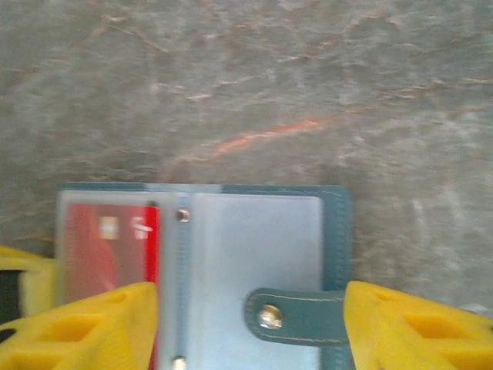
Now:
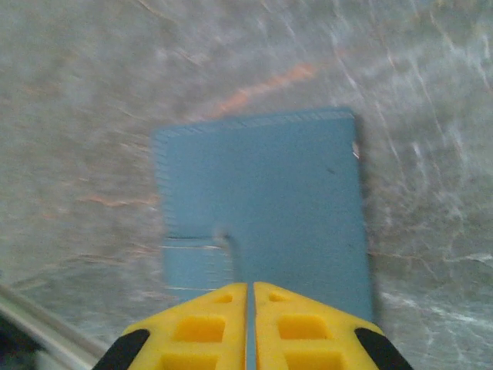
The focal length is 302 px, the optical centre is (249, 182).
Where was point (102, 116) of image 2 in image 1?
[68, 141]
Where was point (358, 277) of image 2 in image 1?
hidden
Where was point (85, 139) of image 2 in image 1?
[38, 166]
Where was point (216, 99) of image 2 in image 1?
[214, 138]
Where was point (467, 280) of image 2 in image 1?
hidden
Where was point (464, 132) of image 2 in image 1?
[457, 193]
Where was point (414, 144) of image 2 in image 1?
[414, 201]
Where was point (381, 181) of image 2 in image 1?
[384, 233]
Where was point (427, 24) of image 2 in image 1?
[426, 97]
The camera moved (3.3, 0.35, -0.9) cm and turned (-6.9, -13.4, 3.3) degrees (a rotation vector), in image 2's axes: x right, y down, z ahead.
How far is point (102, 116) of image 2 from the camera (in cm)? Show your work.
Match in image 1: (68, 141)
Lens distortion: small
Without the rotation = (68, 141) rotated by (6.9, 13.4, -3.3) degrees = (148, 117)
Disparity in x = 148 - 102 = 46 px
Pixels from centre = 148 - 249 = -101 px
Depth = (focal length * move right - pixels from centre * move ahead) / disparity = (302 * 3.3 - (-101) * (-0.9)) / 46 = (996.6 - 90.9) / 46 = 905.7 / 46 = 19.7 cm
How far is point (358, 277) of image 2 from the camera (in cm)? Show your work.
Match in image 1: hidden, so can't triangulate
Depth by eye ≈ 12.5 cm
